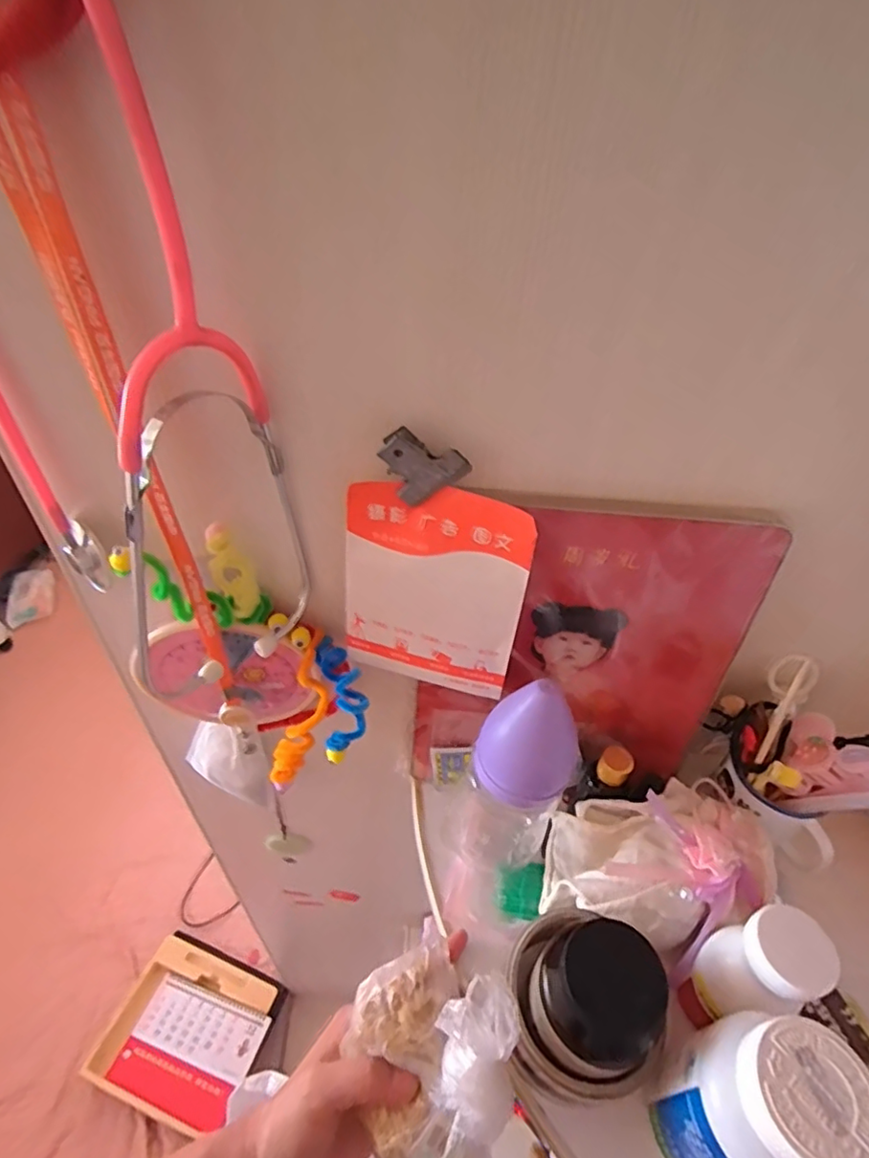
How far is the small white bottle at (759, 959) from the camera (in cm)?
31.5
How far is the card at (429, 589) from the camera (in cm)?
33.9
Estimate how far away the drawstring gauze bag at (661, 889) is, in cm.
37.0
